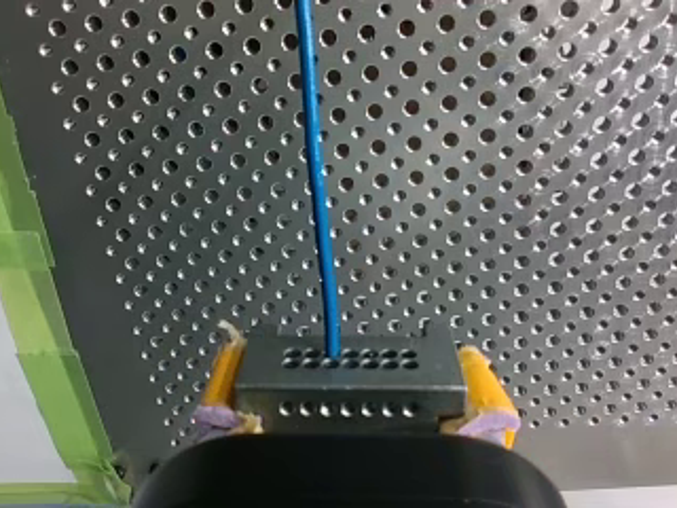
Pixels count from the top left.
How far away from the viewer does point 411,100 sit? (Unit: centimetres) 35 cm, roughly.
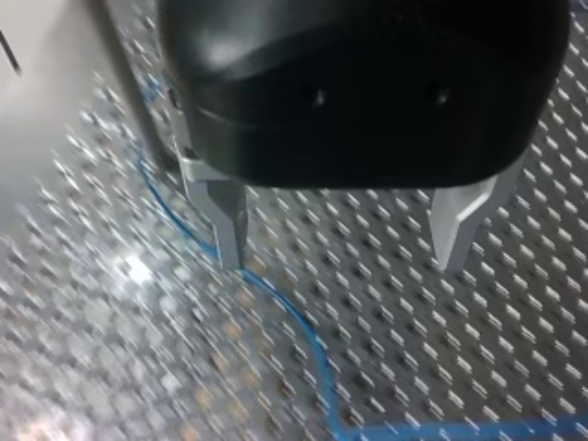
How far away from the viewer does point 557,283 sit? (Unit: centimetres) 34 cm, roughly.
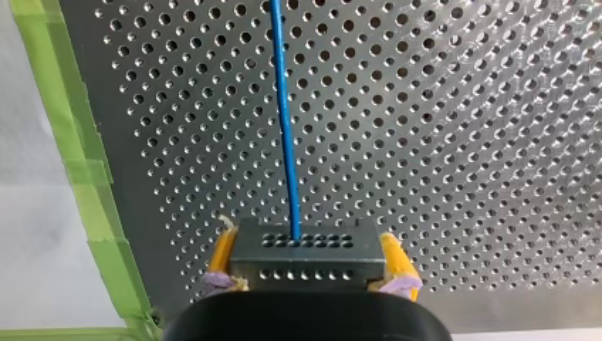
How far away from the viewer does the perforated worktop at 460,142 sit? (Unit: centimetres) 37 cm, roughly.
